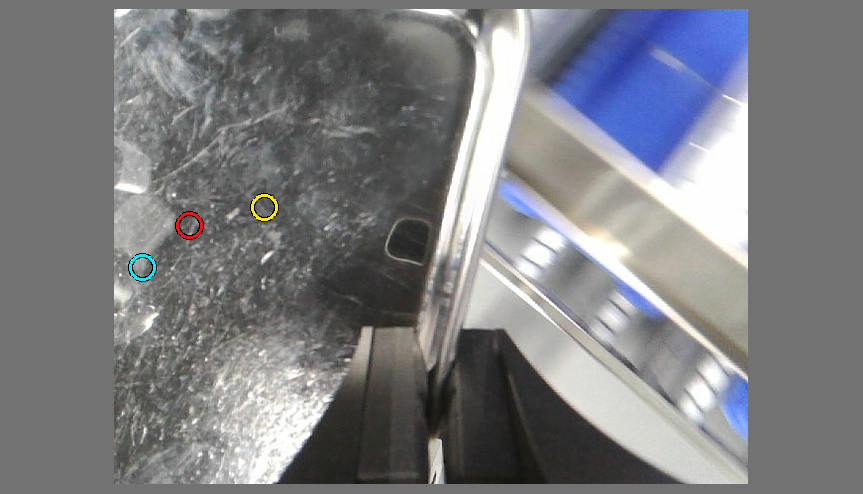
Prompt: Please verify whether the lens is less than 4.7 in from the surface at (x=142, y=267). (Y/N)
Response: N

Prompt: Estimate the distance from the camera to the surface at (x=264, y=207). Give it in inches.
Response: approximately 5.3 in

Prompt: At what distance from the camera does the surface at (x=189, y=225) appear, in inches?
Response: approximately 5.7 in

